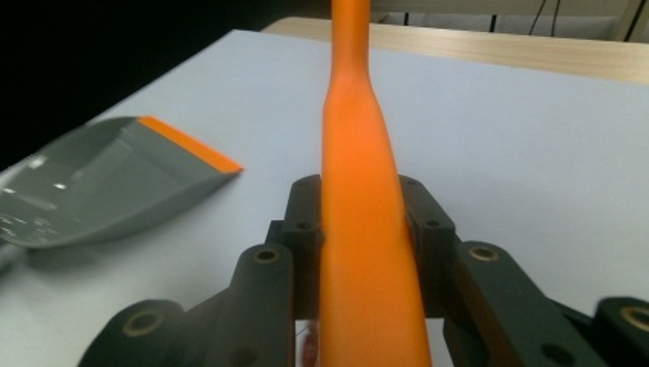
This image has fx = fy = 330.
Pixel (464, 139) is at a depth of 9.2 in.
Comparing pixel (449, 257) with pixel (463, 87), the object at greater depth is pixel (463, 87).
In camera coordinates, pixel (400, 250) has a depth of 3.0 in.
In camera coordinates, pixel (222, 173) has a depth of 10.0 in.
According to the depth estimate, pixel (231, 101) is 13.8 in from the camera.
